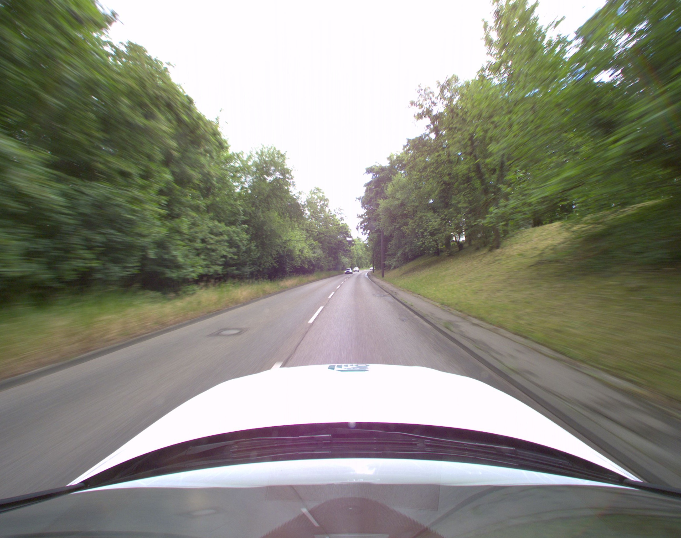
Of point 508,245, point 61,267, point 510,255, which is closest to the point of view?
point 61,267

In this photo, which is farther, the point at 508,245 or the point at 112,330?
the point at 508,245

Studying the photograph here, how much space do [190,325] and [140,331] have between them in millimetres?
1284

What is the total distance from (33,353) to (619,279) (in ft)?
36.2

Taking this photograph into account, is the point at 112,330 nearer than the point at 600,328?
No

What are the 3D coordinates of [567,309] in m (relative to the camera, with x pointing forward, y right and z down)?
(5.38, 4.70, 0.87)

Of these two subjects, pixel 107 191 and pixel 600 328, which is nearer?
pixel 600 328

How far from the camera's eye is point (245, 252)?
15510mm

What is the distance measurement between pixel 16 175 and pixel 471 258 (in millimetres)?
18798

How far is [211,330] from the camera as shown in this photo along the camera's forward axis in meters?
6.46

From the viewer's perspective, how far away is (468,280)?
11.9 metres

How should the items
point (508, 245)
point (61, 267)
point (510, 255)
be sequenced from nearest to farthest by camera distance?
point (61, 267), point (510, 255), point (508, 245)

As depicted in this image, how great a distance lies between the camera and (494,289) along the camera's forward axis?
29.6 ft

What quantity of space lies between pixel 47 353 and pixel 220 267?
391 inches

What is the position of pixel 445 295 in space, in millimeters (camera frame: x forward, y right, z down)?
(10466, 4118, 1120)

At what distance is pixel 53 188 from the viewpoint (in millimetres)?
5169

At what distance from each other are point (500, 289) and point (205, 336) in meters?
9.02

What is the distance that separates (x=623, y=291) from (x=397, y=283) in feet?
49.6

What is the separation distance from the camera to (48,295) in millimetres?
7584

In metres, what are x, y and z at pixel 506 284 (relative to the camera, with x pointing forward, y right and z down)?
(8.92, 5.64, 0.59)

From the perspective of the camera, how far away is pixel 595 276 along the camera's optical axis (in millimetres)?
6457

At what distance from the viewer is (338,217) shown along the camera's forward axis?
75963 millimetres

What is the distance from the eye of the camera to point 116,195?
19.9ft
